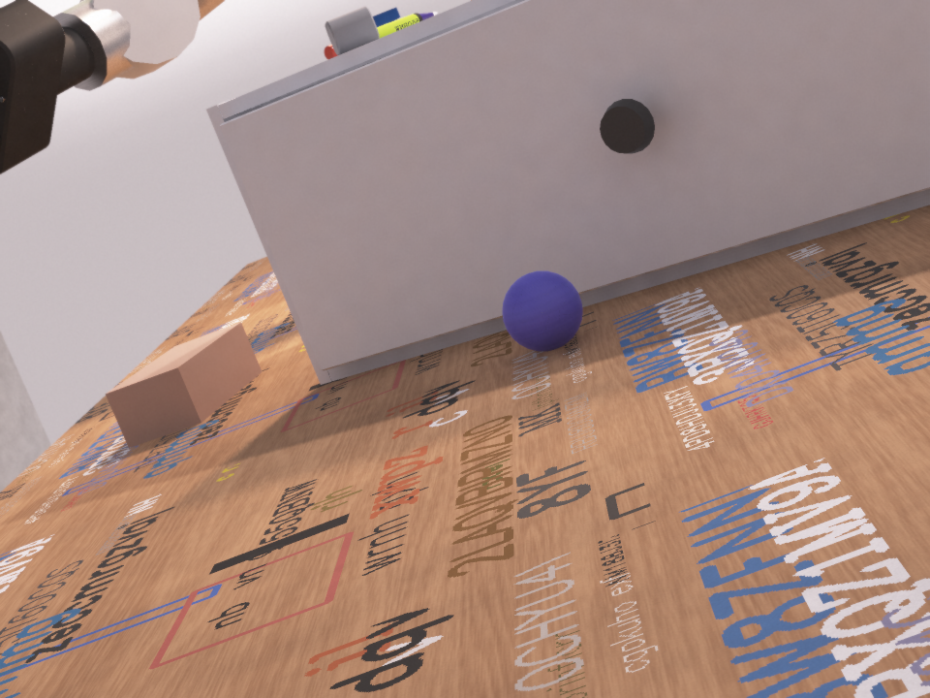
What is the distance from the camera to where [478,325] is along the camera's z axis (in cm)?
100.0

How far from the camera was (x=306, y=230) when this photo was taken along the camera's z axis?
1015mm

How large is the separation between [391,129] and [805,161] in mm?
230

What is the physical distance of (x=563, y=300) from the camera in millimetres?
862

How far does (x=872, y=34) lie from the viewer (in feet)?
2.756

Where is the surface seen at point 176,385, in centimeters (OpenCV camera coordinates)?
(-17.8, 2.2, 109.5)

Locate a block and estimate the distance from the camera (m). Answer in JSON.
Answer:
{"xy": [184, 385], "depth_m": 1.094}

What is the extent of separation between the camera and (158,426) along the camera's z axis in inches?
43.49

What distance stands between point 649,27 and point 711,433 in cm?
33.0

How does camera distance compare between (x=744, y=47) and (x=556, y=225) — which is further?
(x=556, y=225)

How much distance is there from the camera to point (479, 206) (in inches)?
37.86

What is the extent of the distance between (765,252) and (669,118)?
85 mm

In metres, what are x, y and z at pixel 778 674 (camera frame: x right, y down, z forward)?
(0.071, 0.073, 0.400)

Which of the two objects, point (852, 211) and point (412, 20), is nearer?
point (852, 211)

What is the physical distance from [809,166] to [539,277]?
14.5cm

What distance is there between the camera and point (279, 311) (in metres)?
1.542

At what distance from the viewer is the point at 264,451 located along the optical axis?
0.919 meters
